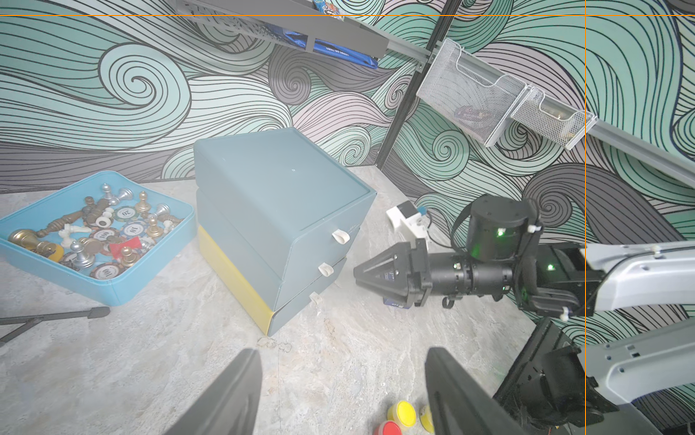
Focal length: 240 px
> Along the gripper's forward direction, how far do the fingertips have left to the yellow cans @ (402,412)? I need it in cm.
roughly 14 centimeters
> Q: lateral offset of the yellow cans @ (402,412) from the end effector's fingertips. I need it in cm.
right 9 centimeters
